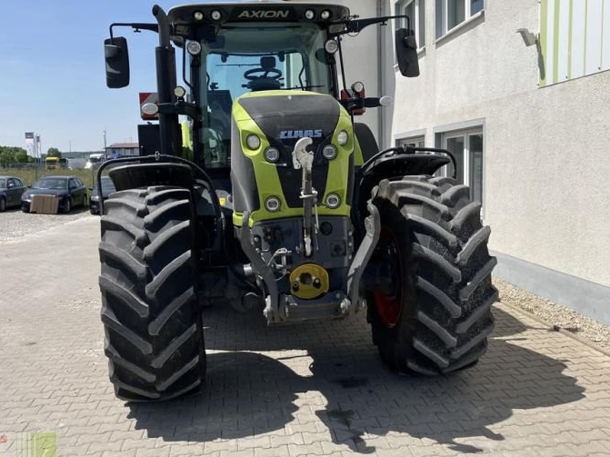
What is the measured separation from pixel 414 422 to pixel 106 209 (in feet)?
7.95

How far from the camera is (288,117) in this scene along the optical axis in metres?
3.55

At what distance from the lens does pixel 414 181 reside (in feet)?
13.1

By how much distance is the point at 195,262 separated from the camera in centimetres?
384

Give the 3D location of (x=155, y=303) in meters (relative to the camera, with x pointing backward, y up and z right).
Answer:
(-3.34, -0.44, -0.89)

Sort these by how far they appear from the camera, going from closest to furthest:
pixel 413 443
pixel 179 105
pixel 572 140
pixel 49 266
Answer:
pixel 413 443
pixel 179 105
pixel 572 140
pixel 49 266

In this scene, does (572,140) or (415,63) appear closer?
(415,63)

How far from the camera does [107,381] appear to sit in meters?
4.37

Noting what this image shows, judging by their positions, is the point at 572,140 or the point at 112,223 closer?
the point at 112,223

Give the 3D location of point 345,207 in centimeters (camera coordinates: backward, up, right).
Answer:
(-361, 13, 26)

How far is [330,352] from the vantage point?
4720 millimetres

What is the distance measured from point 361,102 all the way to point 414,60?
56 cm

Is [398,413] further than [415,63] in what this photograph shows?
No

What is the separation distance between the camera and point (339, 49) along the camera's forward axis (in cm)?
487

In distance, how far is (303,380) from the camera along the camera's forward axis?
4.17 m

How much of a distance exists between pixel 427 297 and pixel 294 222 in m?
1.00

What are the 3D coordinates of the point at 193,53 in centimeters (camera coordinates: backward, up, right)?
(-461, 143, -91)

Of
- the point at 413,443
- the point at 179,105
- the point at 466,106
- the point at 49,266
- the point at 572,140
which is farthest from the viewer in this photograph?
the point at 49,266

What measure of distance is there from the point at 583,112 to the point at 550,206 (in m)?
1.08

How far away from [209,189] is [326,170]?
1.00m

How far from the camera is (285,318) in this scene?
337cm

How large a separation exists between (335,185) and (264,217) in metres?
0.49

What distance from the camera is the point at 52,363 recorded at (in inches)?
189
